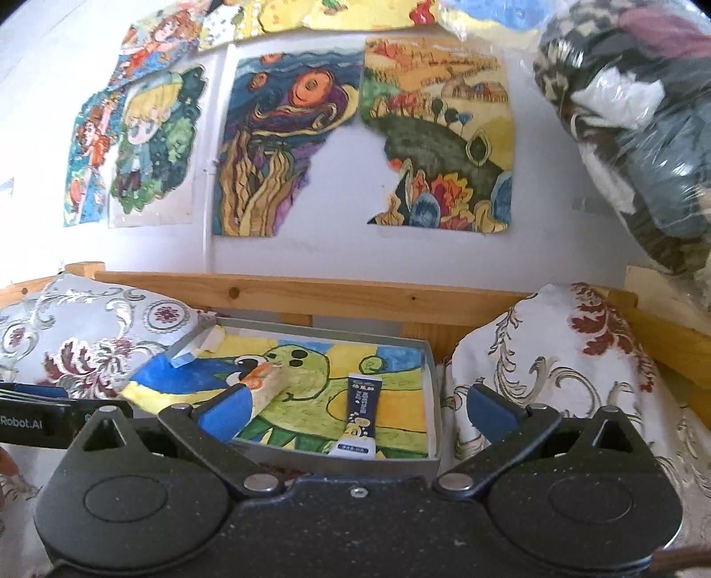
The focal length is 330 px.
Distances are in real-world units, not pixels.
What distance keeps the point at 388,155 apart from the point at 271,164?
20.4cm

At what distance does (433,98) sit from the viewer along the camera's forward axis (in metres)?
0.476

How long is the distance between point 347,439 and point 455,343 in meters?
0.247

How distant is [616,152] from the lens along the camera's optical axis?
0.887 ft

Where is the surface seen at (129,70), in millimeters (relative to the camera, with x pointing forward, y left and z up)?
(512, 571, 585)

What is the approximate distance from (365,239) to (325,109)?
246mm

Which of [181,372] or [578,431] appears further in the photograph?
[181,372]

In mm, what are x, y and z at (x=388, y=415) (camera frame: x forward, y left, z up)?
(363, -33, -123)

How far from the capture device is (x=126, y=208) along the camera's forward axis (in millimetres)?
585

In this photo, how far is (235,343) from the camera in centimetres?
49.9

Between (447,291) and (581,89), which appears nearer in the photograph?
(581,89)

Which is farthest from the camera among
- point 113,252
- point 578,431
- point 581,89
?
point 113,252

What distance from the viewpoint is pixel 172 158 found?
0.552 metres

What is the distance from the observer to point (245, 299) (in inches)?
20.31

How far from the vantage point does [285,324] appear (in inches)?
20.08

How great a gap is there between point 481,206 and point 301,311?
34.0 centimetres

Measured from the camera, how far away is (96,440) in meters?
0.060

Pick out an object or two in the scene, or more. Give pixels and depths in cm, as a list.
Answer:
- blue packet [362,415]: 34.5 cm
- snack bar [266,387]: 35.9 cm
